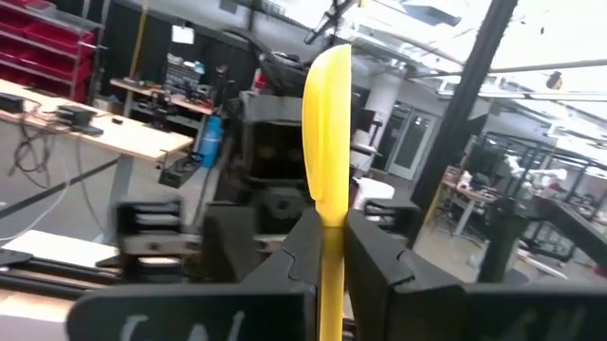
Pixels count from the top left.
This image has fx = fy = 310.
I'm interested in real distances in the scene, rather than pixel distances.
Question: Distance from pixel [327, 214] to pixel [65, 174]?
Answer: 3.39 meters.

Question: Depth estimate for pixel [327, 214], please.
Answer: 0.09 meters.

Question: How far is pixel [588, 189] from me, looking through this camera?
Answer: 3.96 meters.

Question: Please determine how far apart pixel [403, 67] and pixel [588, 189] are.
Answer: 3.03 meters.

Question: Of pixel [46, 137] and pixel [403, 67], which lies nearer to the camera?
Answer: Pixel [46, 137].

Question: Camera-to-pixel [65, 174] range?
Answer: 2.71 meters.

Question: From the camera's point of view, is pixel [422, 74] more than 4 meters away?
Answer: Yes.

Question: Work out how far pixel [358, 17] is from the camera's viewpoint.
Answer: 4.50 meters.

